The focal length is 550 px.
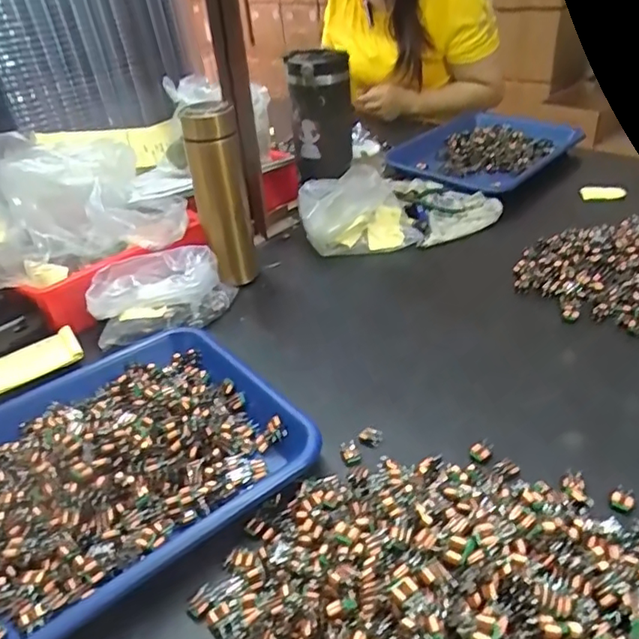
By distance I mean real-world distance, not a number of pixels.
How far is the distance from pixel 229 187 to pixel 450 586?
521mm

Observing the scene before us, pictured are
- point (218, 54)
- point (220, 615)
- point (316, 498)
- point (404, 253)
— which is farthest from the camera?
point (404, 253)

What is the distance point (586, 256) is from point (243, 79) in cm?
48.7

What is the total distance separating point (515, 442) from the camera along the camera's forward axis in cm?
48.7

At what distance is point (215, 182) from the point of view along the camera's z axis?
26.34 inches

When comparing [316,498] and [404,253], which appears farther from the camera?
[404,253]

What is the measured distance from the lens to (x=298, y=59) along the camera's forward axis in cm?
74.2

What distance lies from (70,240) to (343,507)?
47.8cm

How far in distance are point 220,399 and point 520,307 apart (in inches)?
14.55

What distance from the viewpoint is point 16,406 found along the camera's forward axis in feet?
1.716

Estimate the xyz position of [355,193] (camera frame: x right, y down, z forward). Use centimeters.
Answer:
(4.9, -17.0, 74.5)

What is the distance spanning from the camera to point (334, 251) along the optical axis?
784mm

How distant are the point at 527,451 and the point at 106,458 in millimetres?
355

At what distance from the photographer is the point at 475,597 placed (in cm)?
30.5

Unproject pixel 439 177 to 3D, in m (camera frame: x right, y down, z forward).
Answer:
(0.204, -0.242, 0.945)

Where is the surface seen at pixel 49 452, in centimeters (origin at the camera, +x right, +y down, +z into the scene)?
(-22.3, 11.0, 45.6)

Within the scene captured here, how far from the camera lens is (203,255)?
66.8cm

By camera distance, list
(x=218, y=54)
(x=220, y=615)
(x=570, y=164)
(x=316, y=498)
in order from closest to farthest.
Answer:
(x=220, y=615), (x=316, y=498), (x=218, y=54), (x=570, y=164)

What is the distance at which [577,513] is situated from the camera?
40.7 centimetres

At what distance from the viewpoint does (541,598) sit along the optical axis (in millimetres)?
304

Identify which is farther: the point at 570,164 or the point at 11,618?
the point at 570,164

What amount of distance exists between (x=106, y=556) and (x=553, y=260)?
0.586 metres
